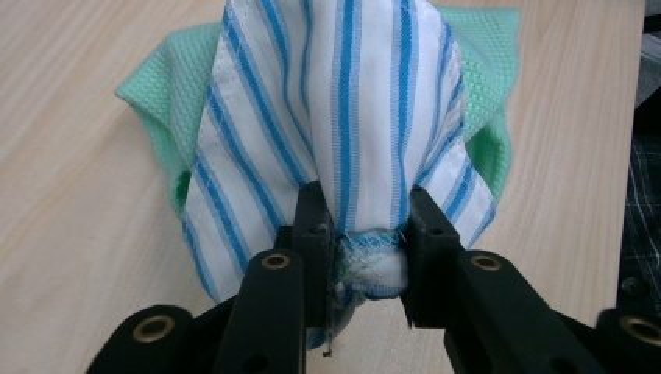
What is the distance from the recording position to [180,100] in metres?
0.120

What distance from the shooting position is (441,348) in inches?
5.96

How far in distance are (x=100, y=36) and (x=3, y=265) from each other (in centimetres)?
11.3

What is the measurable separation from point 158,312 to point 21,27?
0.187m

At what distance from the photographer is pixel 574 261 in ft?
0.563

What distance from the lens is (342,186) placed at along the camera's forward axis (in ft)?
0.280

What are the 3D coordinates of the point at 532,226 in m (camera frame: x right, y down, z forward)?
(0.104, 0.020, 0.173)

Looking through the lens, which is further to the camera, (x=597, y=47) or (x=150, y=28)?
(x=597, y=47)

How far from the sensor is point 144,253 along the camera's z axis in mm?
145

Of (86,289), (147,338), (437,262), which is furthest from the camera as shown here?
(86,289)

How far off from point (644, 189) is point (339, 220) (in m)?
0.311

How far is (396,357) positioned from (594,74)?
205 millimetres

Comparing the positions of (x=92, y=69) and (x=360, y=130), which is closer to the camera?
(x=360, y=130)

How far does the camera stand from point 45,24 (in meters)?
0.166

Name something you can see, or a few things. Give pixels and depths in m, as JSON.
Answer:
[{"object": "blue-striped white cloth", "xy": [343, 117], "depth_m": 0.083}]

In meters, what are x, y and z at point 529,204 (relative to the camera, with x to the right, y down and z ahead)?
(0.104, 0.009, 0.177)

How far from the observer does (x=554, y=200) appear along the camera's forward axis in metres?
0.179

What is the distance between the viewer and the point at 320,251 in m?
0.077
